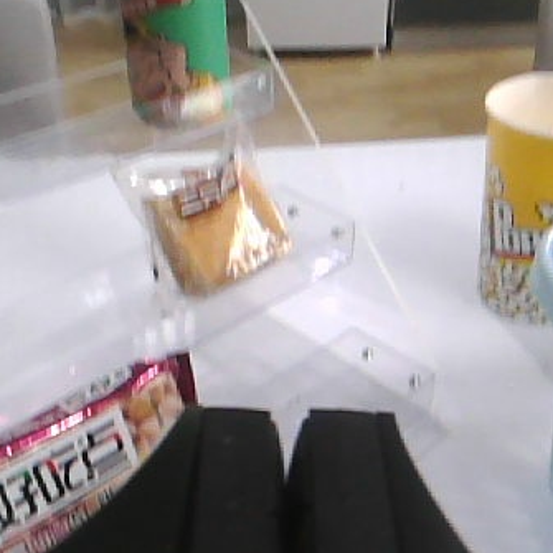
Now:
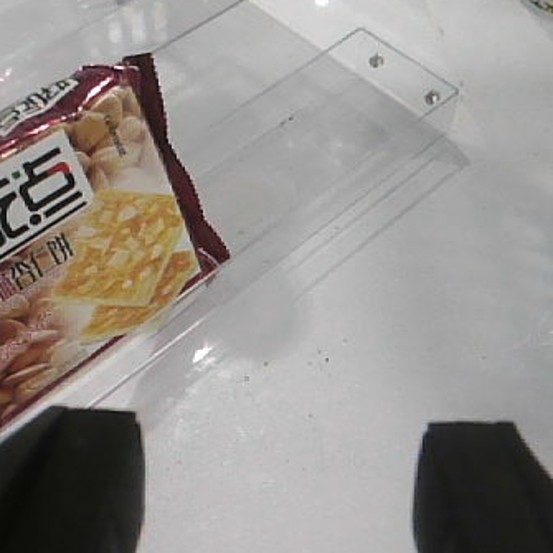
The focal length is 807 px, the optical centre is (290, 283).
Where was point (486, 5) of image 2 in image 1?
[456, 309]
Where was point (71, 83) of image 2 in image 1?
[127, 373]
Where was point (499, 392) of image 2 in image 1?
out of view
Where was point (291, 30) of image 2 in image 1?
[297, 331]
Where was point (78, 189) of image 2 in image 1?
[125, 453]
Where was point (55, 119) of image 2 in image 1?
[113, 400]
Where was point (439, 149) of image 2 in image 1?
[424, 422]
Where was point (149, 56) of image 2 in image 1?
[187, 354]
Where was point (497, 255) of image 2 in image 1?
[479, 514]
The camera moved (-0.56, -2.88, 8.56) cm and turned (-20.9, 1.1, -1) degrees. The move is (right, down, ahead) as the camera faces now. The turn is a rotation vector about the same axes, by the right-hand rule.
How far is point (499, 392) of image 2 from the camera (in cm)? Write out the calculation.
Same point in image 1: out of view, so can't triangulate
Estimated depth ≈ 39.1 cm
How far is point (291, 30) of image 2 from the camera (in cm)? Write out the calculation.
Same point in image 1: (297, 331)
Lens distortion: small
With the camera's turn undone = (297, 331) rotated by (20.9, -1.1, 1) degrees = (283, 29)
Parallax in x = 283 − 291 = -8 px, too small to triangulate
Estimated depth ≈ 54.4 cm
